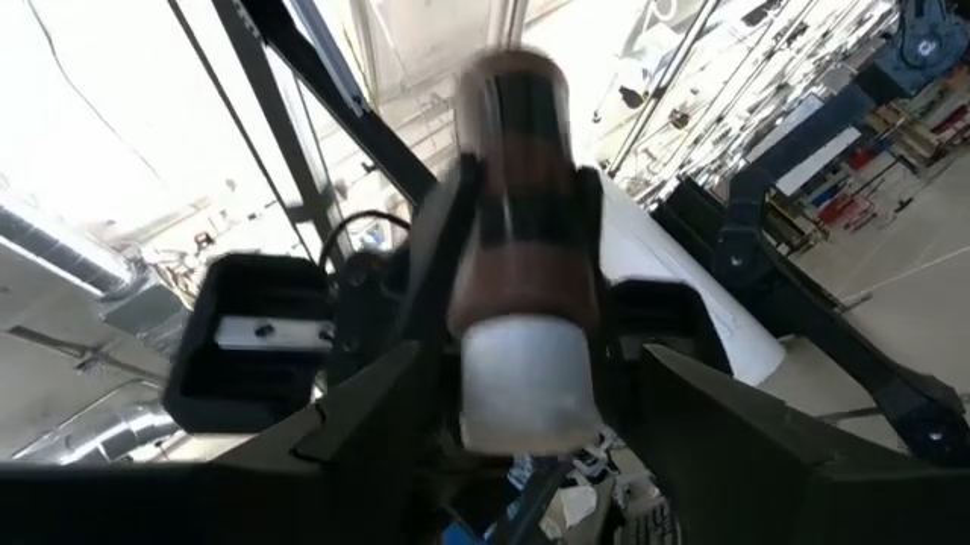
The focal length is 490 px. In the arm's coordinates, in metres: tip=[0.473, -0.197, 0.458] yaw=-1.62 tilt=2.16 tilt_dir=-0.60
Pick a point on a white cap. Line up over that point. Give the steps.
White cap: at (531, 415)
Going straight down, the gripper lands at: (534, 362)
Error right in the image: about -0.011 m
Error up in the image: about -0.017 m
Image right, in the arm's axes = (cos(yaw), sin(yaw)) = (cos(-1.62), sin(-1.62)) = (-0.049, -0.999)
Image up, in the arm's axes = (-sin(yaw), cos(yaw)) = (0.999, -0.049)
Move = error right * image right + error up * image up = -0.011 * (-0.049, -0.999) + (-0.017) * (0.999, -0.049) = (-0.016, 0.012) m
Goal = tip + move = (0.473, -0.197) + (-0.016, 0.012) = (0.457, -0.185) m
Distance to move = sqrt((-0.016)^2 + 0.012^2) = 0.02000 m
Lined up before the move (within 0.02 m)? 0.02000 >= 0.02, so no
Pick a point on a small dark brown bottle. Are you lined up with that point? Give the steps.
Small dark brown bottle: at (523, 315)
Going straight down, the gripper lands at: (534, 362)
Error right in the image: about 0.000 m
Error up in the image: about -0.018 m (as if seen from straight overhead; perspective puts the point's pixel above the landing spot)
Image right, in the arm's axes = (cos(yaw), sin(yaw)) = (cos(-1.62), sin(-1.62)) = (-0.049, -0.999)
Image up, in the arm's axes = (-sin(yaw), cos(yaw)) = (0.999, -0.049)
Move = error right * image right + error up * image up = 0.000 * (-0.049, -0.999) + (-0.018) * (0.999, -0.049) = (-0.018, 0.001) m
Goal = tip + move = (0.473, -0.197) + (-0.018, 0.001) = (0.455, -0.196) m
Distance to move = sqrt((-0.018)^2 + 0.001^2) = 0.018 m
Lined up (within 0.02 m)? 0.018 < 0.02, so yes
